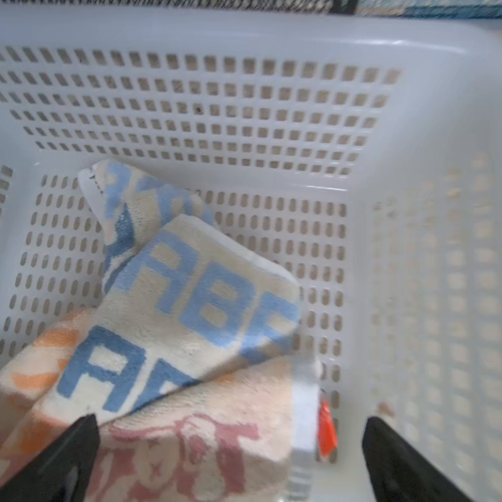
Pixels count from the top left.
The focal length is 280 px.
find the forward offset of the white basket near column 236, row 26 from the fingertips along the approach axis
Answer in a sentence.
The white basket near column 236, row 26 lies ahead of the gripper tips, along the gripper axis, by 10.5 cm.
What's the image-vertical offset of the white basket near column 236, row 26 from the gripper's line in the wrist camera? Answer in a sentence.
The up/down offset of the white basket near column 236, row 26 from the tool axis, in the end effector's frame, is 11.4 cm up.
How far do I shift left or right to line up with the white basket near column 236, row 26? Answer in a sentence.
Compared with the fingertips, the white basket near column 236, row 26 sits off to the side by 0.5 cm right.
